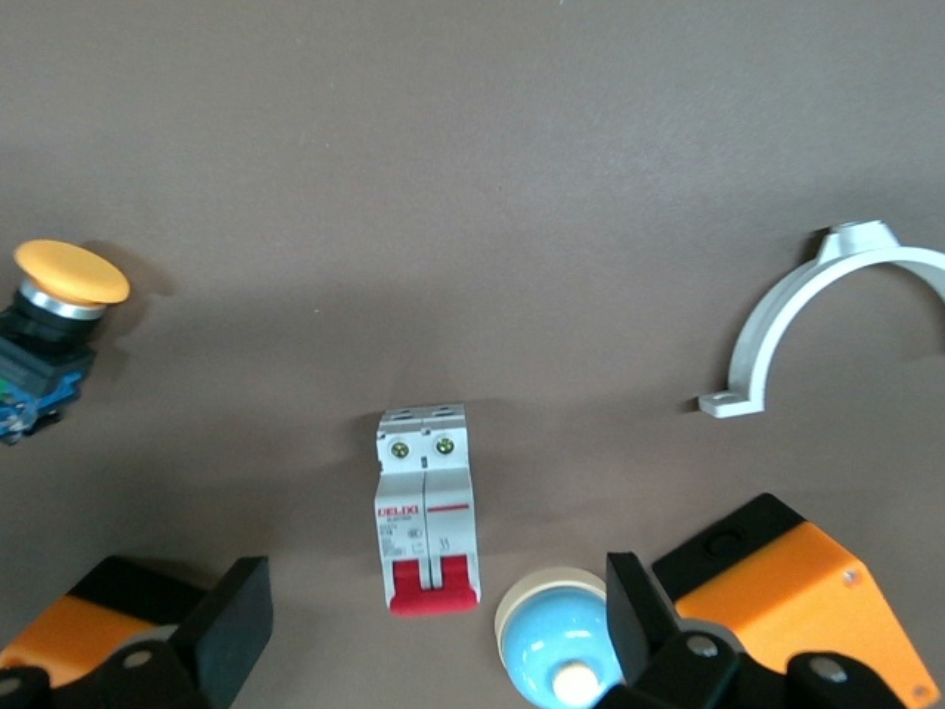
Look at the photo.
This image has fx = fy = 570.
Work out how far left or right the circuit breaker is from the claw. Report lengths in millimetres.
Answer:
Estimate: 6 mm to the left.
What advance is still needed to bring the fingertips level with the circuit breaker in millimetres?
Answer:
41 mm forward.
